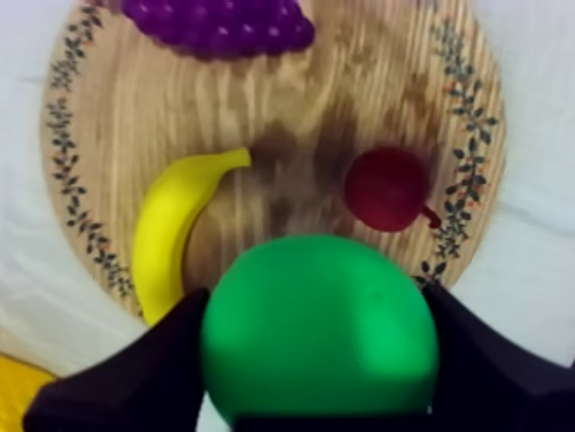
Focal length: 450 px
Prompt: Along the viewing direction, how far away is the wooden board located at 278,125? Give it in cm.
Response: 29.2 cm

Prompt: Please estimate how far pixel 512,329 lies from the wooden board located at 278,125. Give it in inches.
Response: 9.3 in

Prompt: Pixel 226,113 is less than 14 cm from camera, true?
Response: No

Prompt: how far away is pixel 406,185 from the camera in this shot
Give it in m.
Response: 0.249 m

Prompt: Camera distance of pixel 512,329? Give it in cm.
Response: 30.8 cm

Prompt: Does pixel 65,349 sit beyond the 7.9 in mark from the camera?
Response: Yes

